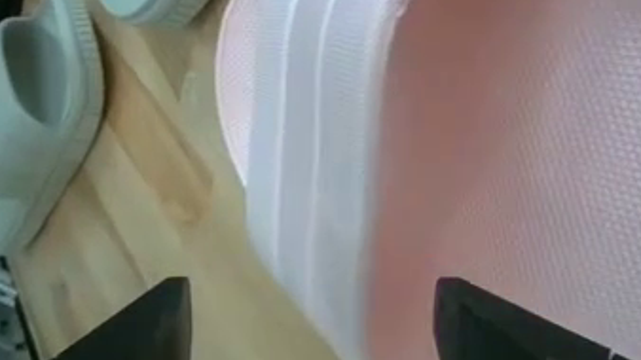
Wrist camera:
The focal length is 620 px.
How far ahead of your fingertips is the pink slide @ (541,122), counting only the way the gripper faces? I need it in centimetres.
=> roughly 4.6 centimetres
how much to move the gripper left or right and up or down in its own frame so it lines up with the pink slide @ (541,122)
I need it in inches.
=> right 2.1 inches and up 0.8 inches
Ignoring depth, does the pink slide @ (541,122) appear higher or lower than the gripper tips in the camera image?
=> higher
